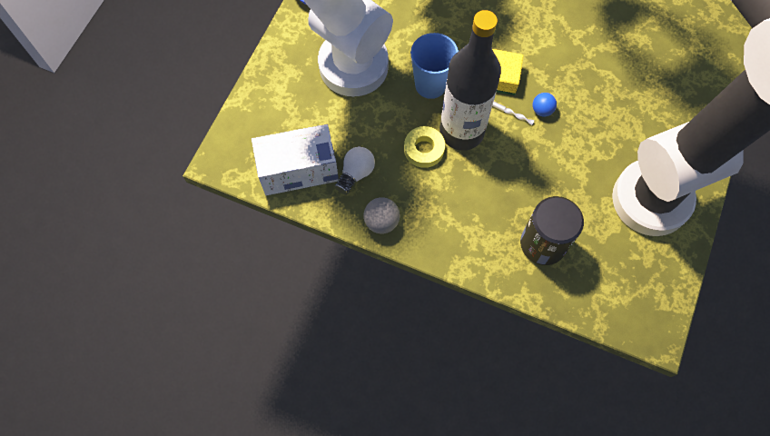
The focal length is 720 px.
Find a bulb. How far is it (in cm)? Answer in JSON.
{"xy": [355, 168], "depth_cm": 114.4}
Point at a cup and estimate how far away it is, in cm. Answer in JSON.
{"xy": [432, 59], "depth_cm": 122.4}
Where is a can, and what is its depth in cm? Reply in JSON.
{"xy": [551, 230], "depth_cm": 103.4}
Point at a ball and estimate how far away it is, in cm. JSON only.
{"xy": [381, 215], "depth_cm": 110.2}
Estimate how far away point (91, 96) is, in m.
2.270
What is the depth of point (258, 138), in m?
1.128
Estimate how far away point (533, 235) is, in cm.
105.8
